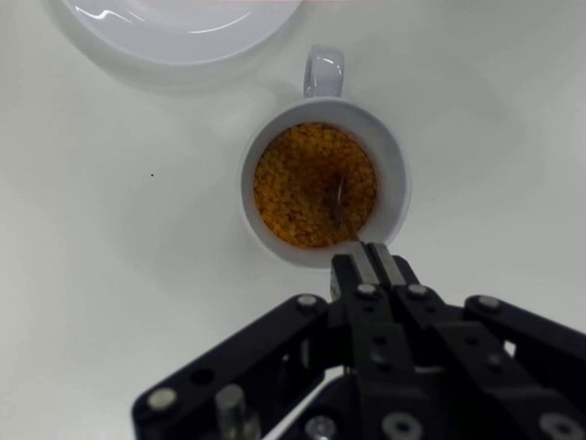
I need to know which is nearer the camera, pixel 445,326 or pixel 210,108.
(A) pixel 445,326 (B) pixel 210,108
A
depth from camera for pixel 116,315
(A) 513 millimetres (B) 309 millimetres
B
Check: pixel 141,172 nearer than 200 millimetres to camera?
(A) Yes (B) No
B
What's the distance between pixel 285,286 and pixel 502,362?
(A) 394 millimetres (B) 231 millimetres
B
Which object has the greater depth, pixel 502,362 or pixel 285,286?
(A) pixel 502,362 (B) pixel 285,286
B
how far away is pixel 215,217 from the camera in this shot
(A) 306 millimetres (B) 484 millimetres (C) 767 millimetres
A
